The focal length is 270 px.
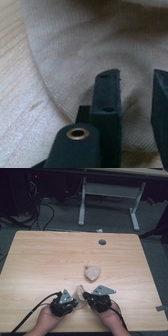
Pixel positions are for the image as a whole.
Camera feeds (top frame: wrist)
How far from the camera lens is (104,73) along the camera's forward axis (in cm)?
9.1

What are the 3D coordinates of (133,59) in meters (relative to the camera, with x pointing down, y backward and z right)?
(-0.010, -0.112, 0.021)

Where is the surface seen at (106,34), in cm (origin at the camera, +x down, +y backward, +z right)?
(-2.2, -11.9, 1.1)

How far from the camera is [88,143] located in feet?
0.205

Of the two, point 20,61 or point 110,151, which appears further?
point 20,61

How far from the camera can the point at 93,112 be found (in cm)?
7.0

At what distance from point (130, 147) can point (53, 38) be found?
2.24 inches

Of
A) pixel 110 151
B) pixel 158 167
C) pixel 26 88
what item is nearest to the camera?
pixel 110 151

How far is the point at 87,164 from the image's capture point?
0.185 ft

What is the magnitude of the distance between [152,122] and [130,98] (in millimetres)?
16

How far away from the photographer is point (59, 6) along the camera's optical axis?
0.127 meters

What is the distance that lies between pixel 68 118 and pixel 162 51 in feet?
0.163

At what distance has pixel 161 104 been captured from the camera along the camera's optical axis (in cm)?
8.1

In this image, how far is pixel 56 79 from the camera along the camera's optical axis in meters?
0.113

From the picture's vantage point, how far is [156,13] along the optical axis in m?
0.129

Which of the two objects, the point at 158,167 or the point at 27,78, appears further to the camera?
the point at 27,78
